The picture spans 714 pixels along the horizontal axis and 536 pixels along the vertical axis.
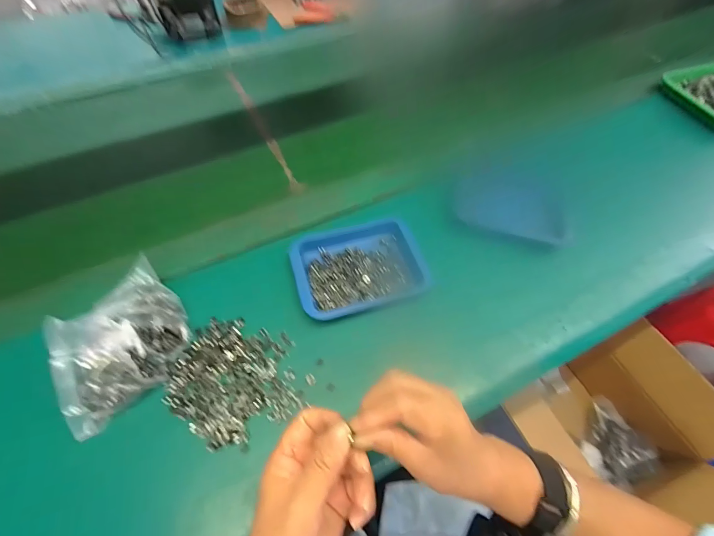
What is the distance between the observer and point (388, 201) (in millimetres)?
498

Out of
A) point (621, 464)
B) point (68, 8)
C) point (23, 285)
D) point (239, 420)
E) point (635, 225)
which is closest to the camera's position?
point (239, 420)

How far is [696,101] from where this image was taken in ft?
2.010

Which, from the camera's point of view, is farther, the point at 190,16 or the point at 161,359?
the point at 190,16

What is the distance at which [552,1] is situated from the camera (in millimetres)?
861

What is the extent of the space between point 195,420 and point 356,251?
257 mm

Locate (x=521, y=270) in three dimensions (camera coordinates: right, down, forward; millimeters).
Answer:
(234, 4, 479)

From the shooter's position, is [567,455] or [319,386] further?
[567,455]

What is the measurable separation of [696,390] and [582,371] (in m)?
0.282

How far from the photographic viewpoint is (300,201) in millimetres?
511

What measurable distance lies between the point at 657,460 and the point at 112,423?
132.0cm

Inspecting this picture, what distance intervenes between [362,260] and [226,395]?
21.8 cm

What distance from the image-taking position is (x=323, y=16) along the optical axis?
80.3 centimetres

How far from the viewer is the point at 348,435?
233 millimetres

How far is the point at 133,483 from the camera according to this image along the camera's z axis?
0.721 metres

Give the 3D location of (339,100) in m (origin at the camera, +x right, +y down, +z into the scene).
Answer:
(-0.037, -0.354, 0.713)

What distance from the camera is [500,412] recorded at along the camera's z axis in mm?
808

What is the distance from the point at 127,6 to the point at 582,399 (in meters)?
1.606

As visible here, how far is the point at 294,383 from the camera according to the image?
1.161 feet

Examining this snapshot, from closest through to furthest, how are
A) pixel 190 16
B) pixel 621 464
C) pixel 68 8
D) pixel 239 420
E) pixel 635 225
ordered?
pixel 239 420
pixel 635 225
pixel 190 16
pixel 621 464
pixel 68 8

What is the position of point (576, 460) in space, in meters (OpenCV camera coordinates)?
(0.509, 0.447, 0.780)

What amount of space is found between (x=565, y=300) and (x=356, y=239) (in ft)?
0.933

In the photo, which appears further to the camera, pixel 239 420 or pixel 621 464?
pixel 621 464
